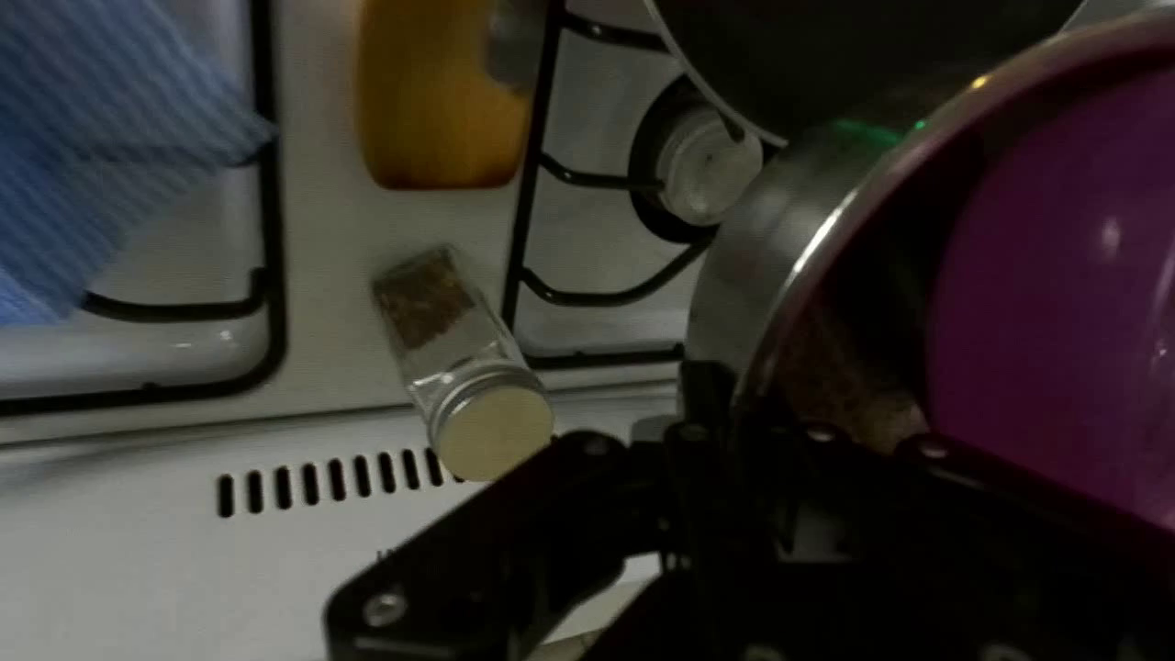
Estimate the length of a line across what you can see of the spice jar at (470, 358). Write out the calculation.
Actual span: about 4.4 cm
Edges: (407, 391), (512, 338)
Apparent span = sqrt((512 - 407)^2 + (391 - 338)^2) = 118 px
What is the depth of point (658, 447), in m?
0.126
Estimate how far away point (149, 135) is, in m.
0.207
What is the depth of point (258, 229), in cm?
26.9
